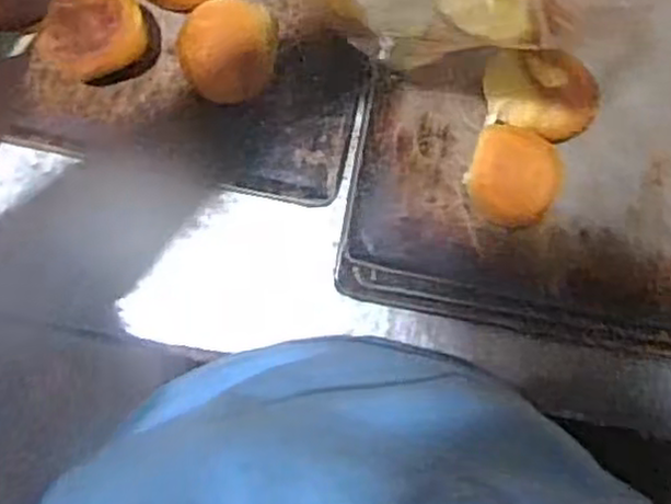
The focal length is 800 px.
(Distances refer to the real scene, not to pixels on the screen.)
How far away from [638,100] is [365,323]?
0.241m

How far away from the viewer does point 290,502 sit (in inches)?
10.88

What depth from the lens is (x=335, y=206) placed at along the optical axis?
0.507m

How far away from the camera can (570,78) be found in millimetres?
487

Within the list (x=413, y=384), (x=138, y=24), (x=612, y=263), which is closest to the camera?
(x=413, y=384)

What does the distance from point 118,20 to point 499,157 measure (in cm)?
23.4

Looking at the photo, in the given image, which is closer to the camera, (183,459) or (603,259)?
(183,459)

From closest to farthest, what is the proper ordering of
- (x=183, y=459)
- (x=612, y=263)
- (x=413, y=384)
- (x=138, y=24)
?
(x=183, y=459) → (x=413, y=384) → (x=138, y=24) → (x=612, y=263)

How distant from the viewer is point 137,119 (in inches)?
20.01

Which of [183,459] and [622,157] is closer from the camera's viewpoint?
[183,459]

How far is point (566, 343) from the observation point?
0.516 meters

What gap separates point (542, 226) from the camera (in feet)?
1.652

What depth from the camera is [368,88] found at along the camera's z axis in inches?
20.03

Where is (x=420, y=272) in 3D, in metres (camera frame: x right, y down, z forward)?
(0.054, 0.013, 0.504)

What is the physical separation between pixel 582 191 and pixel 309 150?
0.183m

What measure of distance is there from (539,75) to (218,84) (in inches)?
7.68

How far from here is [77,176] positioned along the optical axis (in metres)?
0.510

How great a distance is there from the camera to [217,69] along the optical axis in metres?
0.471

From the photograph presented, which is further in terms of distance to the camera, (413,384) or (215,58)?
(215,58)

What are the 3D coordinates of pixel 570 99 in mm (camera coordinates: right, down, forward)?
(147, -95, 486)

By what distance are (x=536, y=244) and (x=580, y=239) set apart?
3.0 cm

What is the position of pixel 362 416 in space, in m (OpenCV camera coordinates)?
(0.012, 0.070, 0.344)

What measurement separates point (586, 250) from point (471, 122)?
11.2cm
